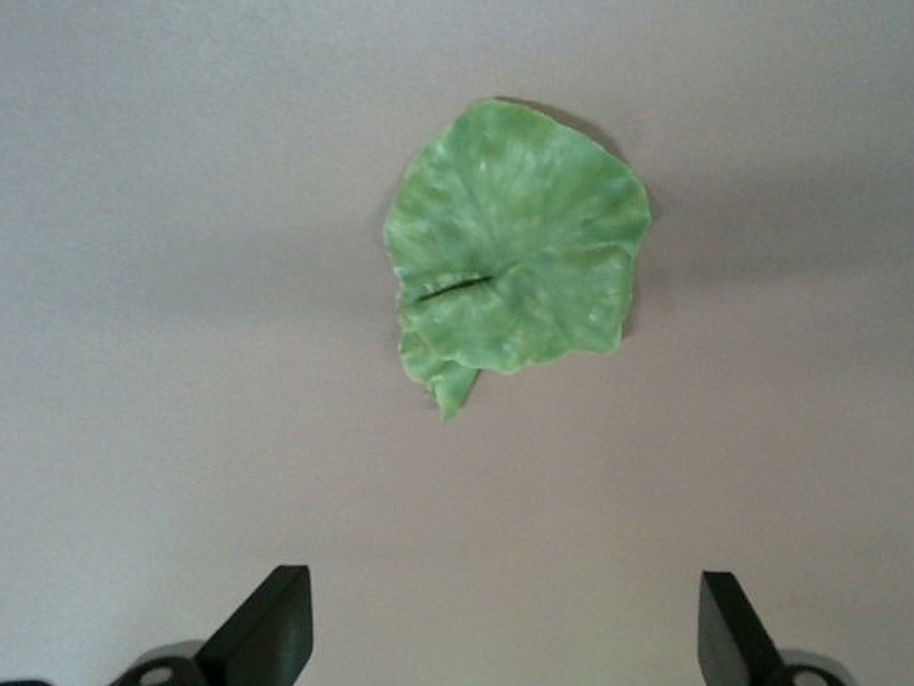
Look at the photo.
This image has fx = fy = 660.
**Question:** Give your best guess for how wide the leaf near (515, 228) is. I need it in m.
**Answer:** about 0.109 metres

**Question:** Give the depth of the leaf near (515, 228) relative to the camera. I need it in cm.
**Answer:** about 26.3 centimetres

